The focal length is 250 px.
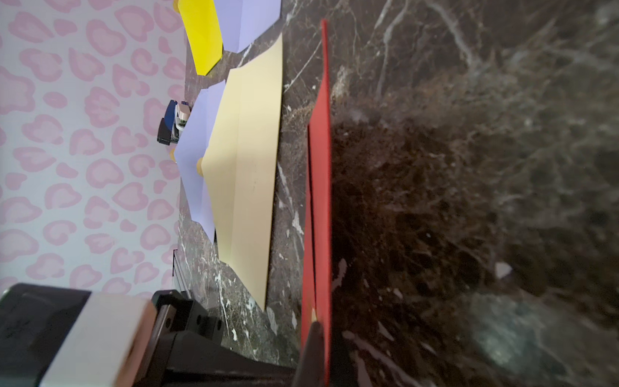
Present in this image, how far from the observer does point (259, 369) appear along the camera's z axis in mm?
145

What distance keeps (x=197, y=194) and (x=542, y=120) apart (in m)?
0.479

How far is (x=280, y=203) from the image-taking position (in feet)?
0.681

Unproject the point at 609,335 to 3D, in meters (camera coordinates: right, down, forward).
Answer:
(0.075, 0.033, 0.058)

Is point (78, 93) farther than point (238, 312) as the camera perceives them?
Yes

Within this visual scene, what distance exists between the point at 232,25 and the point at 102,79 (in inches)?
20.53

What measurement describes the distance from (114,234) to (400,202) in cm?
81.0

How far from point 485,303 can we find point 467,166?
0.145 ft

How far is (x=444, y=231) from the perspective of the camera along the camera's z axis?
0.093 m

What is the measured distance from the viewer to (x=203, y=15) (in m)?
0.449

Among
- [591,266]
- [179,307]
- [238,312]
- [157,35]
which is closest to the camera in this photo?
[591,266]

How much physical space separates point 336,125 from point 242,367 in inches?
5.55

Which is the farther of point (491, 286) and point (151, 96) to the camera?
point (151, 96)

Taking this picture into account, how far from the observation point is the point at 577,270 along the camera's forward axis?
6.3 cm

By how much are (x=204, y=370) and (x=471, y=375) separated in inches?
5.09

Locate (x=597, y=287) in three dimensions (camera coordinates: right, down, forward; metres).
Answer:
(0.074, 0.023, 0.060)

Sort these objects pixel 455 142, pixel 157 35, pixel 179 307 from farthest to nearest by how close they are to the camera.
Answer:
pixel 157 35 > pixel 179 307 > pixel 455 142

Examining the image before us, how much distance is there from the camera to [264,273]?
22.7 cm

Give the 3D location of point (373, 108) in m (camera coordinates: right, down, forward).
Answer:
(0.033, -0.040, 0.126)

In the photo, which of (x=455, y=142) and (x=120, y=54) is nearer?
(x=455, y=142)

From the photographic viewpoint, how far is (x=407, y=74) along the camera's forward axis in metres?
0.109

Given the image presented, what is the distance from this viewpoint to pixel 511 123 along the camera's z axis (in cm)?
7.7

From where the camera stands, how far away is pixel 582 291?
0.062 metres
